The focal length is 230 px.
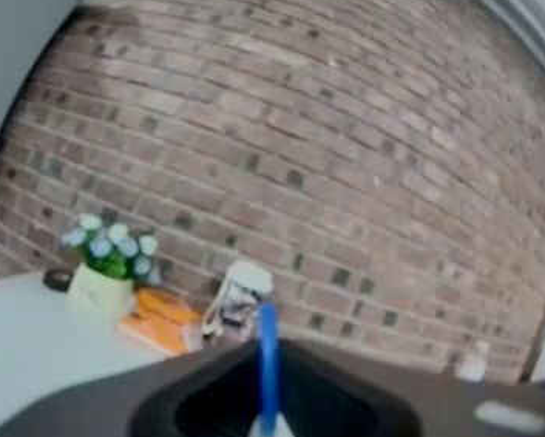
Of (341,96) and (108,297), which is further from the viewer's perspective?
(341,96)

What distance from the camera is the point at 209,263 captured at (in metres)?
0.48

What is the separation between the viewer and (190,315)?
38.3 centimetres

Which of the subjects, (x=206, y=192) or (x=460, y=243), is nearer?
(x=206, y=192)

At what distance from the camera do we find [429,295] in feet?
1.81

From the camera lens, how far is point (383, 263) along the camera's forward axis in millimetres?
533

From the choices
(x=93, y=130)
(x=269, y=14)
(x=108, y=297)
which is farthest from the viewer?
(x=269, y=14)

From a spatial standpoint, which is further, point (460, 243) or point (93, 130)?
point (460, 243)

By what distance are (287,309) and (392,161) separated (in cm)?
44.4

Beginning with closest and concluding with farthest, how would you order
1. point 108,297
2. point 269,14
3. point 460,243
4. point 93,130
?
point 108,297, point 93,130, point 269,14, point 460,243

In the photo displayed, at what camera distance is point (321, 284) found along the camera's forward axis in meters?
0.51

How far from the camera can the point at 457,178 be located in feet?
1.90

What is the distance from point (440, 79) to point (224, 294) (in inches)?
34.29

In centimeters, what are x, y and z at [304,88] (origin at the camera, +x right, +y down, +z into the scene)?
(8.0, -31.6, 52.5)

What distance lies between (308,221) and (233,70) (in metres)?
0.40

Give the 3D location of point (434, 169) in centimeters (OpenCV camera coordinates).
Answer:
(44.7, -13.9, 56.6)

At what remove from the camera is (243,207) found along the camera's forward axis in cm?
49.3

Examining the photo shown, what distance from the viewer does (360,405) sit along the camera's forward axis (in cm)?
4.8

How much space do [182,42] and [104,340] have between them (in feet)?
2.22

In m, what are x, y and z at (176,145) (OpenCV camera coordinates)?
(-0.210, -0.162, 0.480)

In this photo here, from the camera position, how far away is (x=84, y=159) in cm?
44.8

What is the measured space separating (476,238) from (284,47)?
2.537 feet

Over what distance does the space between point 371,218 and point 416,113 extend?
34.0 centimetres
